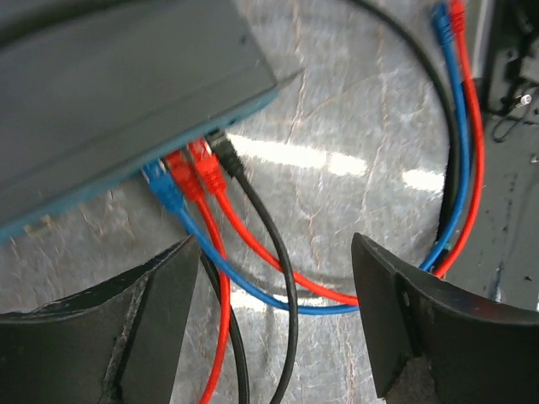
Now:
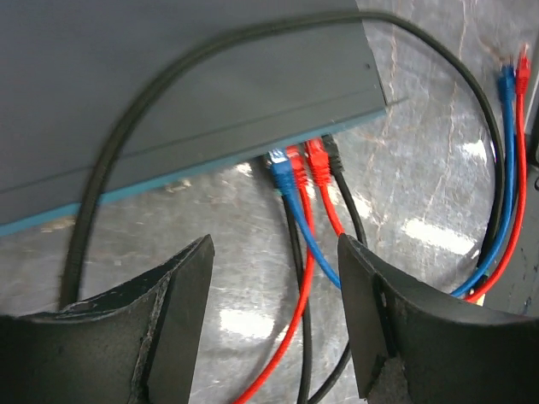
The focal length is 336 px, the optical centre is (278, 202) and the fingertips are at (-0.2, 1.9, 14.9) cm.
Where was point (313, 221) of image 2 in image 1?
[218, 235]
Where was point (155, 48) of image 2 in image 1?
out of view
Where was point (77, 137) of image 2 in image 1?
out of view
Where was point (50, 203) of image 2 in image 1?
out of view
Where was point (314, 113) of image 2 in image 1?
[182, 112]
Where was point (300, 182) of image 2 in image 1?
[194, 194]
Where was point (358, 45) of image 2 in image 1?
[221, 15]
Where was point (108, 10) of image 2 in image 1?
out of view
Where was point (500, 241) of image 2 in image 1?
[461, 207]
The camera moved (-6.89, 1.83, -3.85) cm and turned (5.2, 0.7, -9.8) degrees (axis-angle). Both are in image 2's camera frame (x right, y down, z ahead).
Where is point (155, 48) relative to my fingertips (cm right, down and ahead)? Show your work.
In image 1: out of view, so can't triangulate
Estimated depth ≈ 18.8 cm
Right of the camera = (x - centre x) × depth / focal length = (155 - 278) × 18.8 / 336 = -6.9 cm
Down from the camera = (y - centre y) × depth / focal length = (48 - 202) × 18.8 / 336 = -8.6 cm
Offset = (right, down, depth) - fingertips = (-6.9, -8.6, 18.8) - (-0.2, 1.9, 14.9) = (-6.7, -10.5, 3.9) cm
Between the fingers? no
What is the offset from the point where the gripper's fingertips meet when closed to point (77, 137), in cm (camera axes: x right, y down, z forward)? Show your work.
In image 1: out of view, so can't triangulate
Estimated depth ≈ 17.7 cm
Right of the camera = (x - centre x) × depth / focal length = (77 - 278) × 17.7 / 336 = -10.6 cm
Down from the camera = (y - centre y) × depth / focal length = (137 - 202) × 17.7 / 336 = -3.4 cm
Offset = (right, down, depth) - fingertips = (-10.6, -3.4, 17.7) - (-0.2, 1.9, 14.9) = (-10.4, -5.3, 2.8) cm
Between the fingers? no
